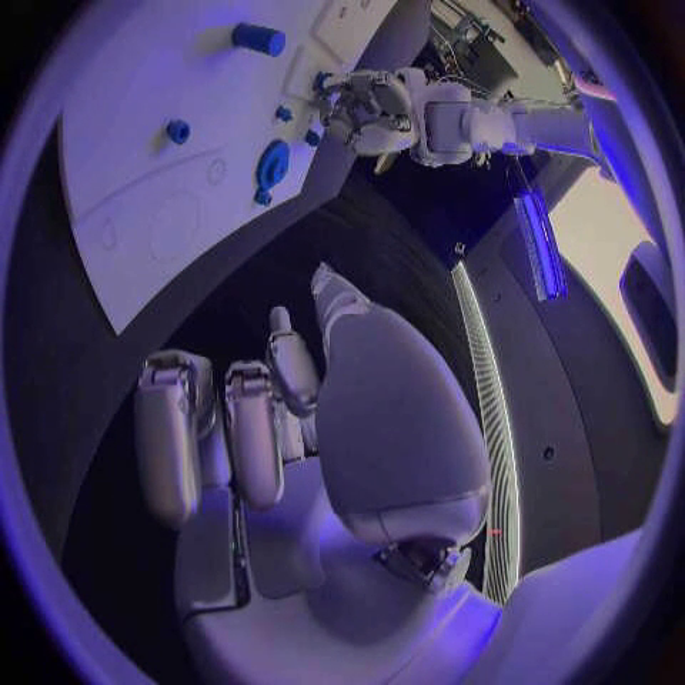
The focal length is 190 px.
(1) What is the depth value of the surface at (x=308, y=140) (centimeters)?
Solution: It's 25.0 cm away.
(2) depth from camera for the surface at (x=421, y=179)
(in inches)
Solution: 81.4 in.
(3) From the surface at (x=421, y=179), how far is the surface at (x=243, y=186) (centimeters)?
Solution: That's roughly 274.4 cm.
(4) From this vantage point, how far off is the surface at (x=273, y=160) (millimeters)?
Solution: Around 201 mm.
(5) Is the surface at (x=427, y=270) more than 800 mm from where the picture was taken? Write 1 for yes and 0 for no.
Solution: 1
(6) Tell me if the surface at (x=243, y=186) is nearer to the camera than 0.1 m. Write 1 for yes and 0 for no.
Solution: 0
